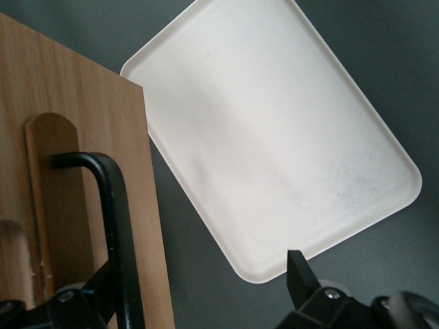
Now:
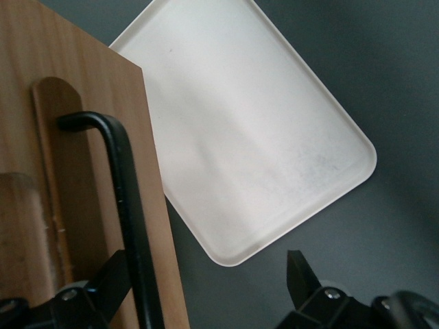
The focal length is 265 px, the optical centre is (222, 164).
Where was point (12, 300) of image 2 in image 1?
on the gripper
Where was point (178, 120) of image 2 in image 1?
[210, 129]
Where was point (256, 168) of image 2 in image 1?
[290, 184]
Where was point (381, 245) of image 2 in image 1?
[420, 273]
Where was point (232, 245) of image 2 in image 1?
[260, 262]
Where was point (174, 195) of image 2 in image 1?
[202, 206]
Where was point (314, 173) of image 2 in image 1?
[352, 193]
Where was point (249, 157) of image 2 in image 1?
[284, 172]
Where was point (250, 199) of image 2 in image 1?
[282, 216]
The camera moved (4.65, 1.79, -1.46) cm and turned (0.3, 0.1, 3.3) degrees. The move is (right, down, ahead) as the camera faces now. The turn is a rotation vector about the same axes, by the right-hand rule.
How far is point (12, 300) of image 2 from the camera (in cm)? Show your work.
Match in image 1: it moves with the camera, so can't triangulate
Depth ~ 9.3 cm
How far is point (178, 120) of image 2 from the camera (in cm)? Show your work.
Match in image 1: (210, 129)
Lens distortion: small
Without the rotation = (210, 129) rotated by (-0.3, -0.1, -3.3) degrees = (208, 131)
Shift in x = 208 - 178 = 30 px
Pixels from centre = 208 - 222 = -14 px
Depth = (focal length * move right - pixels from centre * move ahead) / shift = (265 * 4.65 - (-14) * (-1.46)) / 30 = (1232.25 - 20.44) / 30 = 1211.81 / 30 = 40.4 cm
